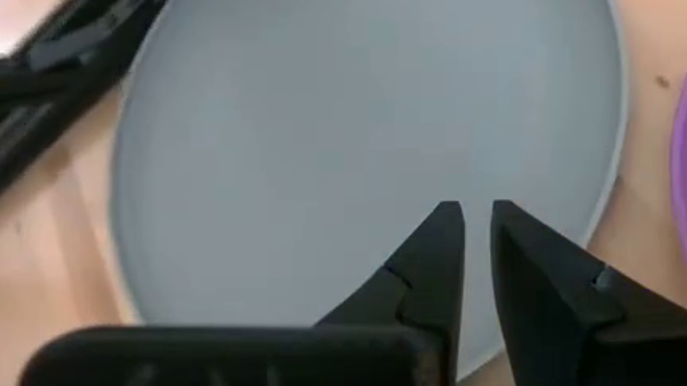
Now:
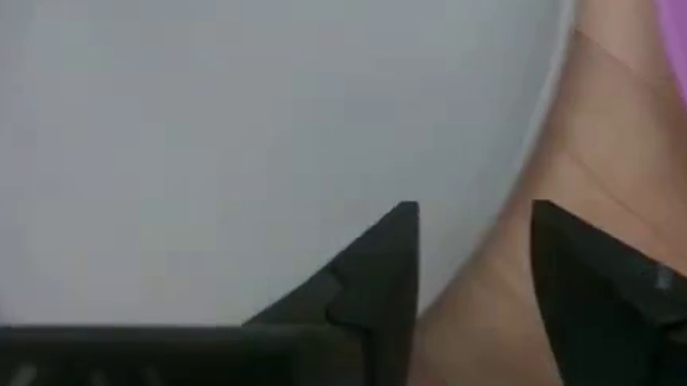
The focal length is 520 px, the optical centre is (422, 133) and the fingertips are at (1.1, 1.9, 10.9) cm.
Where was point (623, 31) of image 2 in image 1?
[651, 185]
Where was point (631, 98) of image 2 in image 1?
[651, 234]
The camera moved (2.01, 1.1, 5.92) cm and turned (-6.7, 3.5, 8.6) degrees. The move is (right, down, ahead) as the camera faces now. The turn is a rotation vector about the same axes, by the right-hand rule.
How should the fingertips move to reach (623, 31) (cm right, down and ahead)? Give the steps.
Match in image 1: (651, 185)
Lens distortion: small
Corrected for the turn = (651, 185) rotated by (6.7, -3.5, -8.6) degrees = (614, 92)
Disparity in y = 92 - 31 = 61 px
Pixels from centre = 92 - 133 = -41 px
Depth = (focal length · move down - pixels from centre · move ahead) / disparity = (520 · 1.1 - (-41) · 5.92) / 61 = (572 - (-242.72)) / 61 = 814.72 / 61 = 13.4 cm
Right of the camera = (x - centre x) · depth / focal length = (623 - 422) · 13.4 / 520 = 5.2 cm
Down from the camera = (y - centre y) · depth / focal length = (31 - 133) · 13.4 / 520 = -2.6 cm
Offset = (right, down, depth) - fingertips = (5.2, -2.6, 13.4) - (1.1, 1.9, 10.9) = (4.1, -4.5, 2.5) cm
Between the fingers? no
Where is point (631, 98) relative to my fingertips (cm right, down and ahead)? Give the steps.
Match in image 1: (651, 234)
Lens distortion: small
Corrected for the turn = (651, 234) rotated by (6.7, -3.5, -8.6) degrees = (619, 139)
Disparity in y = 139 - 98 = 41 px
Pixels from centre = 139 - 133 = 6 px
Depth = (focal length · move down - pixels from centre · move ahead) / disparity = (520 · 1.1 - 6 · 5.92) / 41 = (572 - 35.52) / 41 = 536.48 / 41 = 13.1 cm
Right of the camera = (x - centre x) · depth / focal length = (631 - 422) · 13.1 / 520 = 5.3 cm
Down from the camera = (y - centre y) · depth / focal length = (98 - 133) · 13.1 / 520 = -0.9 cm
Offset = (right, down, depth) - fingertips = (5.3, -0.9, 13.1) - (1.1, 1.9, 10.9) = (4.2, -2.8, 2.2) cm
Between the fingers? no
